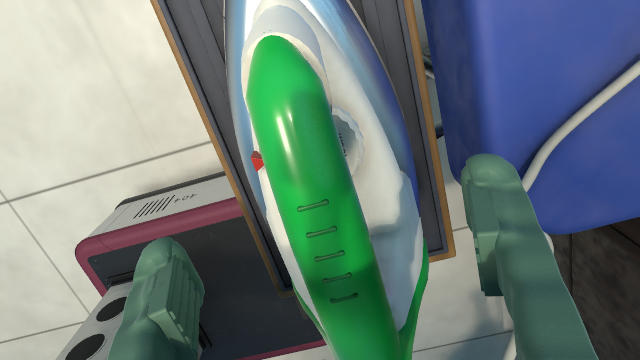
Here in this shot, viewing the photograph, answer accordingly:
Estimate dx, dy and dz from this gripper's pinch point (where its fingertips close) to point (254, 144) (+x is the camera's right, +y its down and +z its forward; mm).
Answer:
(-36, -38, 62)

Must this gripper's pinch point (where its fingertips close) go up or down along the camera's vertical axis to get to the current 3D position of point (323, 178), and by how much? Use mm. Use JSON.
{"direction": "up", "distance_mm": 19}

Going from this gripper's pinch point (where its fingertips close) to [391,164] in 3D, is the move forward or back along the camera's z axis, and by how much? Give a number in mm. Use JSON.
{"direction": "forward", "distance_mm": 62}

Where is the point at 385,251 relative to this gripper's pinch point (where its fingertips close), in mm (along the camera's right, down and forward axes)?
(35, 21, 67)

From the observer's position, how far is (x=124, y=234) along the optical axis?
0.656 m

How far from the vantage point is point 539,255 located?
3.17 inches

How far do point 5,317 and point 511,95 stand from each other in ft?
4.522

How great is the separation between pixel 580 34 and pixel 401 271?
0.601 feet

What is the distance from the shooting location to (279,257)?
28.3cm

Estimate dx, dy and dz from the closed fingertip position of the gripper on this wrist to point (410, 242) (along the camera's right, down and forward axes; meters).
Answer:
(0.051, 0.018, 0.076)

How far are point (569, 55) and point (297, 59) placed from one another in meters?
0.201

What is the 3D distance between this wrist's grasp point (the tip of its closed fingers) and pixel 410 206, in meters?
0.095

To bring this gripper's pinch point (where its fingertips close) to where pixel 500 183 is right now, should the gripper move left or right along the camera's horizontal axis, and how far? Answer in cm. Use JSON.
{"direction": "right", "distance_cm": 5.3}

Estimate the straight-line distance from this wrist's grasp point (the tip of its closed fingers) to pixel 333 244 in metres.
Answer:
0.011

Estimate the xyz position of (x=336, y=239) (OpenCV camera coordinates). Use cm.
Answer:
(0.6, 2.0, 12.4)

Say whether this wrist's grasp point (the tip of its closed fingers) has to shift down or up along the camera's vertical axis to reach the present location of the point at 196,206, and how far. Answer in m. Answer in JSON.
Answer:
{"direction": "down", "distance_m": 0.030}

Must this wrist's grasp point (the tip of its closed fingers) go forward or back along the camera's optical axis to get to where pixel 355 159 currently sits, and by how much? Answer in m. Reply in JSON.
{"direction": "forward", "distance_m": 0.040}

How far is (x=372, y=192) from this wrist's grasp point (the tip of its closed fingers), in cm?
6.9

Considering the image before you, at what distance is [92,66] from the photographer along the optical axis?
0.763 m

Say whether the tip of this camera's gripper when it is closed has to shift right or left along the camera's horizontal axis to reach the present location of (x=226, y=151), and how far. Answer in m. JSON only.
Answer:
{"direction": "left", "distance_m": 0.064}
